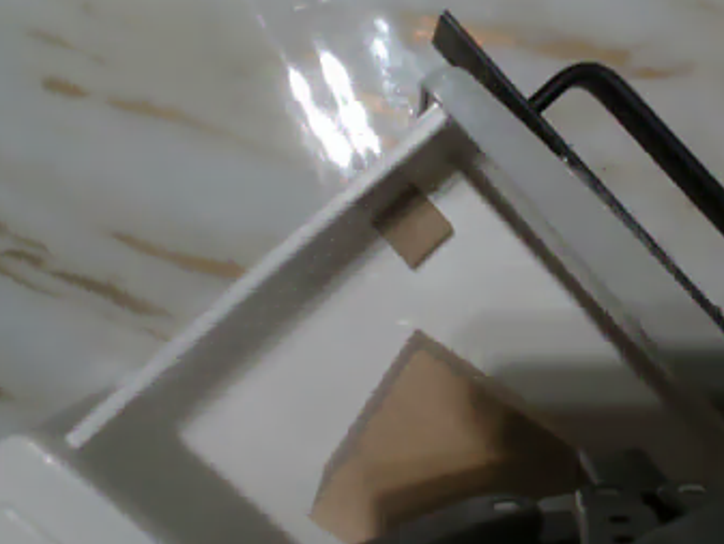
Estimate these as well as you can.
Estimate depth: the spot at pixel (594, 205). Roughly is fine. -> The spot at pixel (594, 205) sits about 24 cm away.
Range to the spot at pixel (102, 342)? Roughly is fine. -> About 44 cm.
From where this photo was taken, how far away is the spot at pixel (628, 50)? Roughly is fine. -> Around 42 cm.
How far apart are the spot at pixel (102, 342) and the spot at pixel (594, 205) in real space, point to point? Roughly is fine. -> About 27 cm, straight-line.
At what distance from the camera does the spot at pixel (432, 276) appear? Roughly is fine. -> That's 33 cm.
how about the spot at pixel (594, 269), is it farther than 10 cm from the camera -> yes
